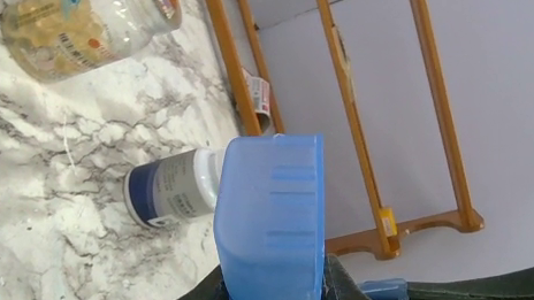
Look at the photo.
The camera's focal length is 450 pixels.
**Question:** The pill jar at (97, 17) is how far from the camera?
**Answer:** Roughly 250 millimetres.

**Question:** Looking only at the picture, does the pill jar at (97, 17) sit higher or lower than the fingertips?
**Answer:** Higher.

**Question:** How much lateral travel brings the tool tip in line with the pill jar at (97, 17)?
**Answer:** Left 105 millimetres.

